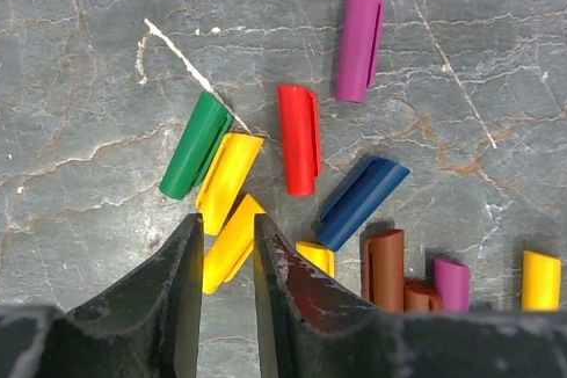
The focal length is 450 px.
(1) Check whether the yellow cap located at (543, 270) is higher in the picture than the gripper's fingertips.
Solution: No.
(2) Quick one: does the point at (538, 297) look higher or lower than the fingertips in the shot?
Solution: Lower.
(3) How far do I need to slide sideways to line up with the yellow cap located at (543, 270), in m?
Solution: Right by 0.117m.
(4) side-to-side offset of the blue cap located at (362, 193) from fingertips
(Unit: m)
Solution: Right by 0.050m.
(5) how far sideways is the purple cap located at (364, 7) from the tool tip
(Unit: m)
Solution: Right by 0.049m.
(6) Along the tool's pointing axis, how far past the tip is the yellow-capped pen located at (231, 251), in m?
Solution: 0.006m.
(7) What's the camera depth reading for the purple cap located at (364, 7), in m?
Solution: 0.160m.
